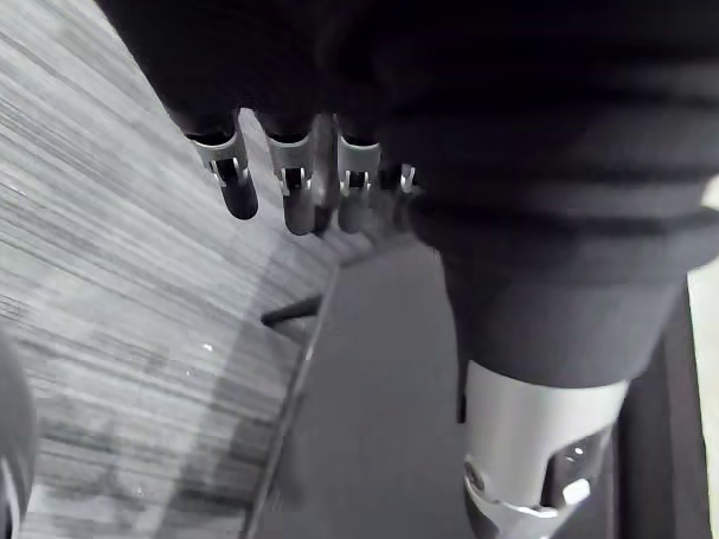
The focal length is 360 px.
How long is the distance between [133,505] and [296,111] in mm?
651

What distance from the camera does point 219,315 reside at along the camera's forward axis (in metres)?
0.65

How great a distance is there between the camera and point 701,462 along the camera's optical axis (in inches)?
6.96

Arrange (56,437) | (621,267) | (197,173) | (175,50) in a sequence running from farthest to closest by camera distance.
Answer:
(197,173), (56,437), (175,50), (621,267)

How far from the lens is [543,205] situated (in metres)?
0.05

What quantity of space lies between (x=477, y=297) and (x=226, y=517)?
717 millimetres

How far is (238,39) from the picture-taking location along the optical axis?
0.07 m

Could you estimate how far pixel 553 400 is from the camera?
0.205 ft

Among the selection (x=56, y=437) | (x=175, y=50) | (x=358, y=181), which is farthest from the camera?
(x=56, y=437)

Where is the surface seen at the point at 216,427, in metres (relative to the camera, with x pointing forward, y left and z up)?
(0.613, 0.245, -0.270)

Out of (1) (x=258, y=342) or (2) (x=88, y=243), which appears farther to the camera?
(1) (x=258, y=342)

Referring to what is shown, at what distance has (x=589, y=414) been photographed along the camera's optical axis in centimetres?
6.2

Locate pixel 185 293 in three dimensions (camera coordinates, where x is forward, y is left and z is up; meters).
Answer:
(0.622, 0.299, -0.042)

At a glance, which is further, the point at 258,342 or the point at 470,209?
the point at 258,342

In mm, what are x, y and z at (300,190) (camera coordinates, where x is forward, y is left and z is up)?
(173, 28, 38)

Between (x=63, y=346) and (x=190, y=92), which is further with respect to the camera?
(x=63, y=346)

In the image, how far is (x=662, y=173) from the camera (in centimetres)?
4.6

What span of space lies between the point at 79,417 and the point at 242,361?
0.782 ft

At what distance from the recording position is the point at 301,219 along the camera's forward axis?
0.19 metres

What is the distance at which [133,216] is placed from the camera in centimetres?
59.2

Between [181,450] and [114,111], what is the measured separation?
0.56 m

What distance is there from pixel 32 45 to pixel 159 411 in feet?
1.92

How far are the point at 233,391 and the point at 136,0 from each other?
665mm
